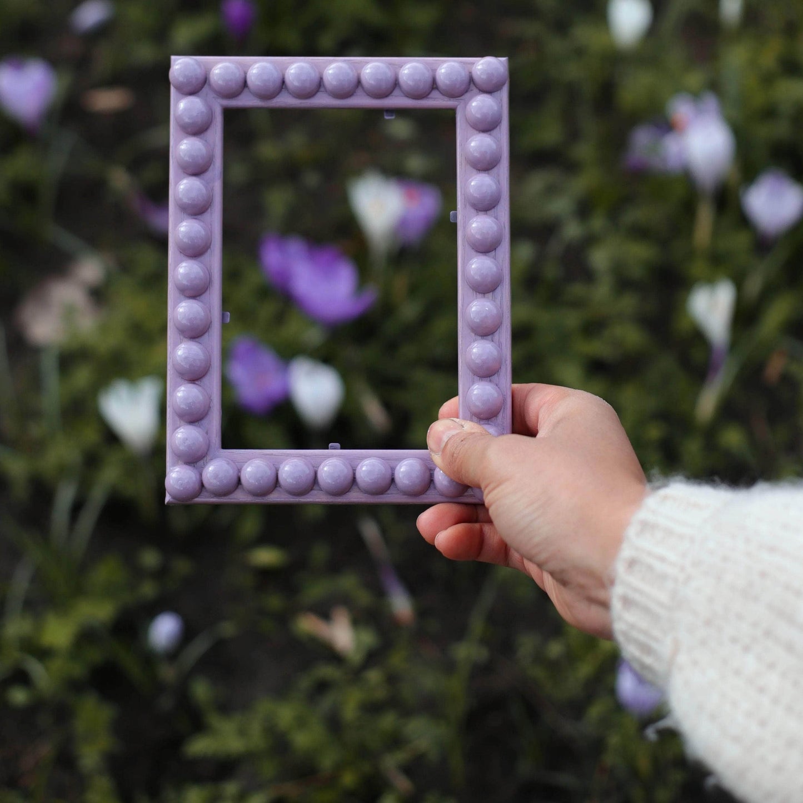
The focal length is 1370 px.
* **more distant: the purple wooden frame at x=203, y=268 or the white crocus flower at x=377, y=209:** the white crocus flower
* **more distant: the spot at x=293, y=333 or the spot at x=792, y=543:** the spot at x=293, y=333
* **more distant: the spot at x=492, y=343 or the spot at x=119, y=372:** the spot at x=119, y=372
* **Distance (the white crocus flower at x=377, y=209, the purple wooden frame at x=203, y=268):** 0.221 metres
